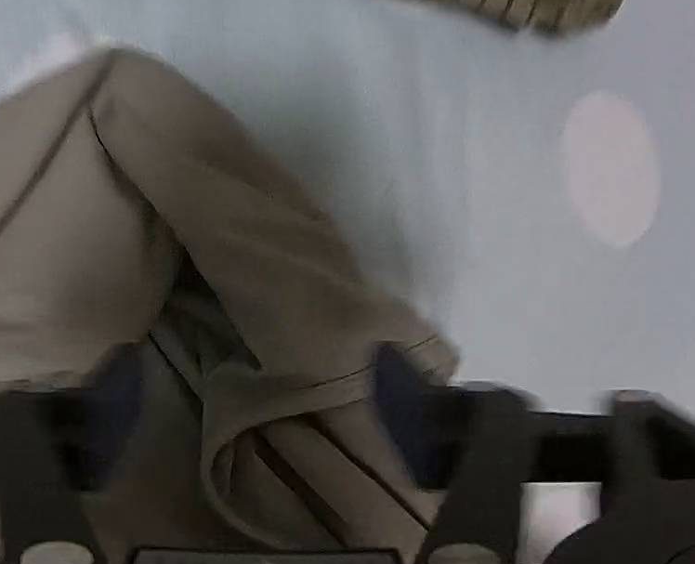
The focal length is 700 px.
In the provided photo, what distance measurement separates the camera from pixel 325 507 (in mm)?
236

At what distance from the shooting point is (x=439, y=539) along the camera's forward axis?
69mm

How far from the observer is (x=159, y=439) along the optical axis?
0.23 metres

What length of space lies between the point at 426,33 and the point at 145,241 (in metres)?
0.16

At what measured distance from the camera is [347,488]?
23.6 centimetres

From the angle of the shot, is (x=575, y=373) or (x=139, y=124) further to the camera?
(x=575, y=373)

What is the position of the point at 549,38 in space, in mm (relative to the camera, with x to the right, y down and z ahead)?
(103, -118, 321)

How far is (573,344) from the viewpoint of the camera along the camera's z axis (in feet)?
1.03

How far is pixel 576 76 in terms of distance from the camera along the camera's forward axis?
1.063ft

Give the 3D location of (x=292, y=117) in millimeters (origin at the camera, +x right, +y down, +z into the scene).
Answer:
(-22, -66, 275)

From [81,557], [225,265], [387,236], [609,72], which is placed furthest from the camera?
[609,72]

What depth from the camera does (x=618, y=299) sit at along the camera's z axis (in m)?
0.32

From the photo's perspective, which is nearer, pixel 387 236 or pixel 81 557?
pixel 81 557

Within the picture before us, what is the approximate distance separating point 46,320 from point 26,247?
27 mm

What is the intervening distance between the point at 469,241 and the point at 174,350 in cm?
13.5

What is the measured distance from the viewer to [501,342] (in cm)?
30.1

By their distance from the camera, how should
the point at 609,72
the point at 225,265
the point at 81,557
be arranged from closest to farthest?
the point at 81,557, the point at 225,265, the point at 609,72

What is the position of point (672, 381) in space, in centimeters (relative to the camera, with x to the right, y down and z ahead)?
(17.0, 5.5, 33.2)

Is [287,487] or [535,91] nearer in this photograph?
[287,487]

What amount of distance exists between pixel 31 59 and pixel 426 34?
0.17 metres

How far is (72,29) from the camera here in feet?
0.82

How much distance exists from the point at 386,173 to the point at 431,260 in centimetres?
4.1

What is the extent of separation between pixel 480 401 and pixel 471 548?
34 mm
